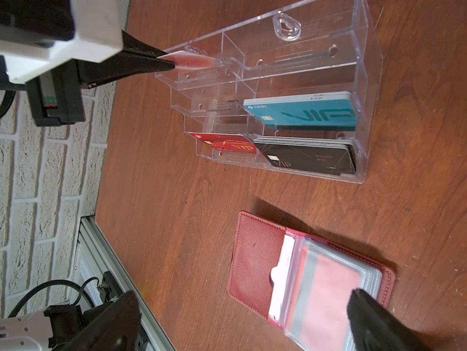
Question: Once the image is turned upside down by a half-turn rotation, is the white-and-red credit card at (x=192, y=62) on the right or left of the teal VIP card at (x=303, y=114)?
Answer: Right

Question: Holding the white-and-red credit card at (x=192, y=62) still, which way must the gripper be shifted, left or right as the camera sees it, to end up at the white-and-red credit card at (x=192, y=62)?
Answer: Left

